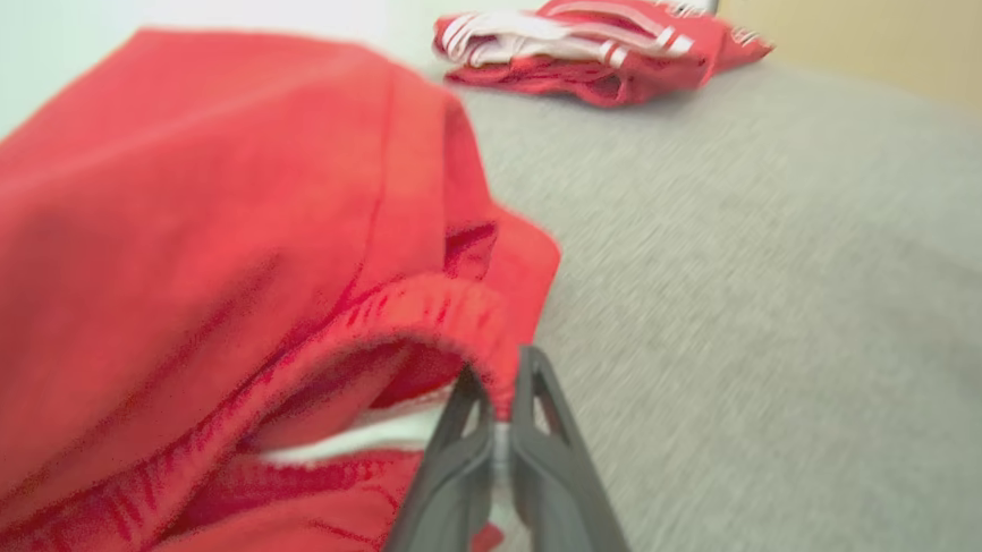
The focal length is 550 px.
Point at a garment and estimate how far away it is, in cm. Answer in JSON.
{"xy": [615, 49], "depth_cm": 30.2}
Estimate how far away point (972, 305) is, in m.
0.209
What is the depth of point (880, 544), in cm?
13.6
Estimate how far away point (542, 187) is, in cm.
24.6
